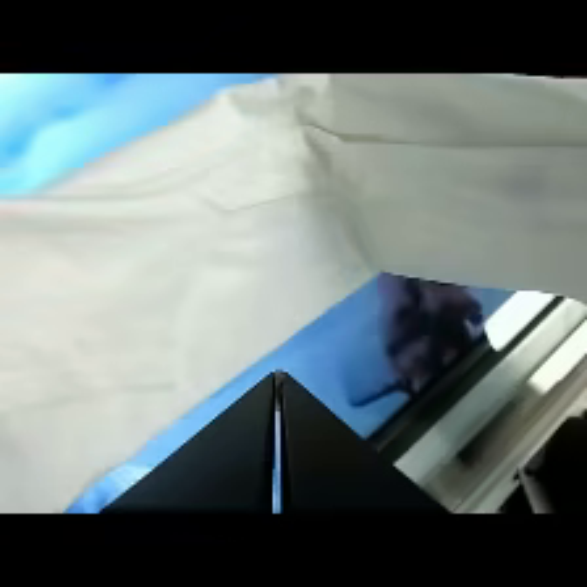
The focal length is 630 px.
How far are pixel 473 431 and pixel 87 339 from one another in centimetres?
38.2

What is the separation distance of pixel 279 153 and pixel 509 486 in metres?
0.41

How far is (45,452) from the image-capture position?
0.40 metres

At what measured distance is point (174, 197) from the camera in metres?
0.43

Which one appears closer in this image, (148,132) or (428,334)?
(148,132)

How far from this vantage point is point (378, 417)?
1.828 feet

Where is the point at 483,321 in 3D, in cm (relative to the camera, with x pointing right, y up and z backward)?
(20.5, -1.7, -61.5)

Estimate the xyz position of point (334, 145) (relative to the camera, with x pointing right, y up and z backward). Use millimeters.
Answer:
(46, 121, -481)

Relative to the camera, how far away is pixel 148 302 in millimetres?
428

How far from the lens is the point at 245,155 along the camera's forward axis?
0.45 metres

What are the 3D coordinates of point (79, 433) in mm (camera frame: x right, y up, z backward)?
(-128, -86, -415)

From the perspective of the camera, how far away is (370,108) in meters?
0.45

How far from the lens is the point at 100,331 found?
0.41m

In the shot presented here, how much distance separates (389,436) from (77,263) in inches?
12.36

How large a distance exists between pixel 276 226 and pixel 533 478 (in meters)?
0.39

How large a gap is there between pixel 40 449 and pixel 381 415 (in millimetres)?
290

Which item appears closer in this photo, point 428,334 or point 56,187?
point 56,187

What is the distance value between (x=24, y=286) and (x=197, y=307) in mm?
118

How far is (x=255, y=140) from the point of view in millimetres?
452

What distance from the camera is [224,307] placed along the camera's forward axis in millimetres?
460
